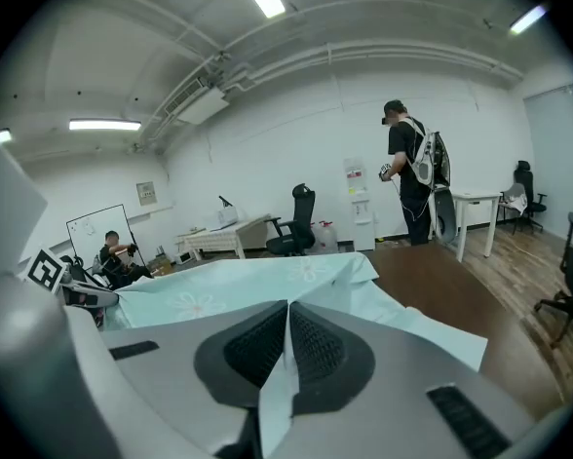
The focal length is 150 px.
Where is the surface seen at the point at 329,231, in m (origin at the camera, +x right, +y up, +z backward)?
(0.585, -0.025, -1.939)

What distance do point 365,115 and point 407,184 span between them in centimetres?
144.2

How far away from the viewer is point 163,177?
3.169m

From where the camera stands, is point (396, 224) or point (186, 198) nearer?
point (396, 224)

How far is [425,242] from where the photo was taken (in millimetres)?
1012

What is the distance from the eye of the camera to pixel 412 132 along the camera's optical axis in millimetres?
791

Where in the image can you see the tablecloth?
(276, 392)

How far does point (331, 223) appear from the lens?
6.426 feet

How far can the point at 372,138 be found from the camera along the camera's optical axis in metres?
1.710

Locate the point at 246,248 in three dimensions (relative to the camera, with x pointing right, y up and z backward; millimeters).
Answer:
(-842, -404, -3000)

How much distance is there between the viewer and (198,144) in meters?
2.678

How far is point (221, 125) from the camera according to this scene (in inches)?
94.02

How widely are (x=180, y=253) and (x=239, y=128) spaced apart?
3.133 meters

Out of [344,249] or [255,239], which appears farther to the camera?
[255,239]

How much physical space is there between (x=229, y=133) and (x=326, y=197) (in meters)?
2.141

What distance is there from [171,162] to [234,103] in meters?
2.245

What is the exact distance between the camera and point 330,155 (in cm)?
198.2

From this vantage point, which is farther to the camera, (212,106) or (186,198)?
(186,198)
